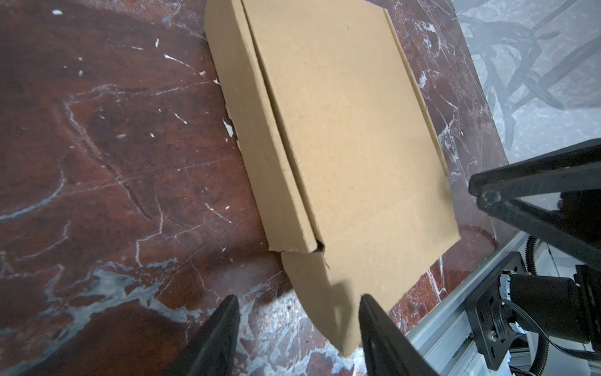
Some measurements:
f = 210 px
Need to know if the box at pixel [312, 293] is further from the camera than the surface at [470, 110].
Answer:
No.
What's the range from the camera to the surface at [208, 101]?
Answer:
13.9 cm.
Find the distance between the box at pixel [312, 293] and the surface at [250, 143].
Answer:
8.5 cm.
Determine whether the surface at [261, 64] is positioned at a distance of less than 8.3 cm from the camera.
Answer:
No.
